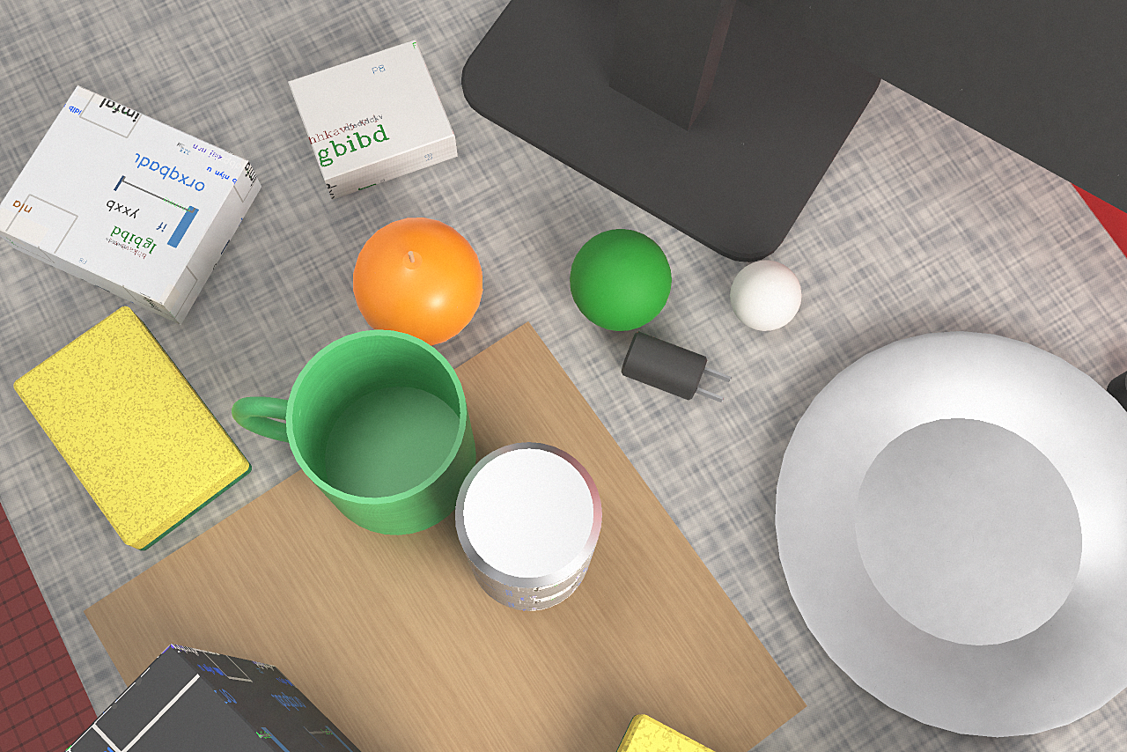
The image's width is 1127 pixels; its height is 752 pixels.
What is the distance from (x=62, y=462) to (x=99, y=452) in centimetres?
3.9

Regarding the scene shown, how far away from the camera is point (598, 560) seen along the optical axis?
649mm

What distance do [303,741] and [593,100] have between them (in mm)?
405

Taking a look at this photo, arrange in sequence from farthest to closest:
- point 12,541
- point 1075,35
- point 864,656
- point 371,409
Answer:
point 12,541, point 371,409, point 864,656, point 1075,35

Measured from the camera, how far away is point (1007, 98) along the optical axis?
56.9cm

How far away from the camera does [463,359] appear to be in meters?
0.680

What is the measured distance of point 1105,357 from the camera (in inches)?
27.16

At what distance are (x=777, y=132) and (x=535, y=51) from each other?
15.4 cm

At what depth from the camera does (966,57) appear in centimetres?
56.1

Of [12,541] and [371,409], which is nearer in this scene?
[371,409]

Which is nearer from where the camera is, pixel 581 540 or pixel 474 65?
pixel 581 540

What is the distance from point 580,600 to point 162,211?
1.032 feet

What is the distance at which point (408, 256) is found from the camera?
627mm

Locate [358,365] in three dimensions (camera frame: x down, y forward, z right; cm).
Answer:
(-0.5, 61.8, -10.6)

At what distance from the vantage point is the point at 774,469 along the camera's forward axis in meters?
0.667

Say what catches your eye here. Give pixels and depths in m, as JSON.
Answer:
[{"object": "mug", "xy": [375, 430], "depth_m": 0.662}, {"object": "sponge", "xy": [132, 429], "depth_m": 0.639}]

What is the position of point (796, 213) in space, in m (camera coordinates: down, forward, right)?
(-0.095, 0.700, 0.136)

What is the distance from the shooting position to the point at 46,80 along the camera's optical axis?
0.723 m
